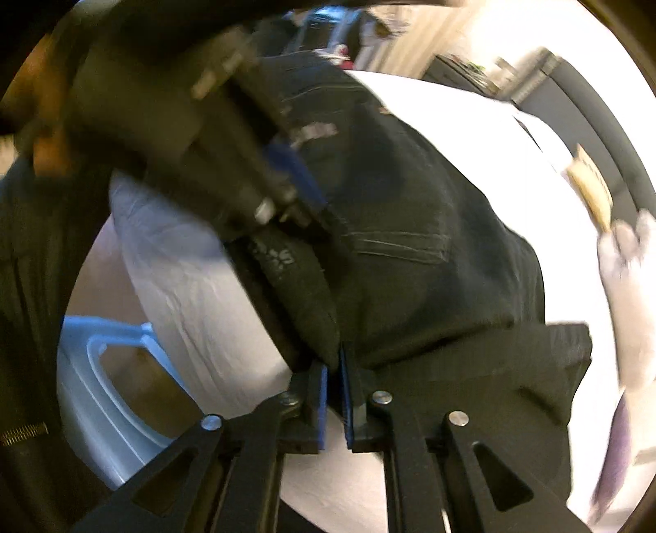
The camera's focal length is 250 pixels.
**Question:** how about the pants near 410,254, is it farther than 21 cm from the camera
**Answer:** nope

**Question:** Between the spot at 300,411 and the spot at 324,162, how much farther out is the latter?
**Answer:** Depth difference is 9.3 cm.

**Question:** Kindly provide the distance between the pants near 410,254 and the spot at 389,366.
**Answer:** My estimate is 7.5 cm.

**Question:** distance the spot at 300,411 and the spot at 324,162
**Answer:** My estimate is 16.9 cm.

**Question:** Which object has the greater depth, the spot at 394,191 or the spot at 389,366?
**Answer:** That's the spot at 394,191.

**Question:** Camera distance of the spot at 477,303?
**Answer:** The depth is 15.8 cm.

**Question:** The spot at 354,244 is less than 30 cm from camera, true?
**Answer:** yep

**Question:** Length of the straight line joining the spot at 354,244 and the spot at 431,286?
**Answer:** That's roughly 5.9 cm.

